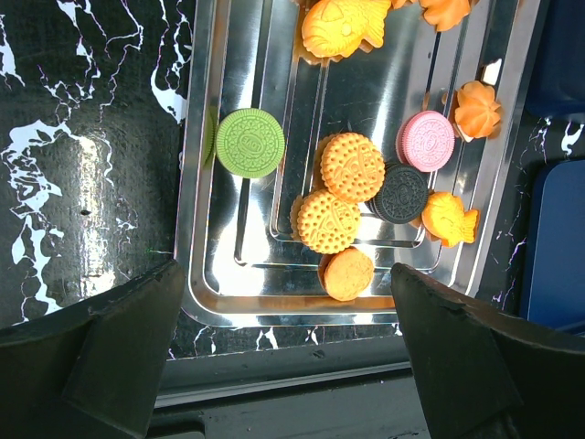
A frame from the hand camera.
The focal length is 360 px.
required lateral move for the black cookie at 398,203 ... right
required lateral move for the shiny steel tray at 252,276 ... left
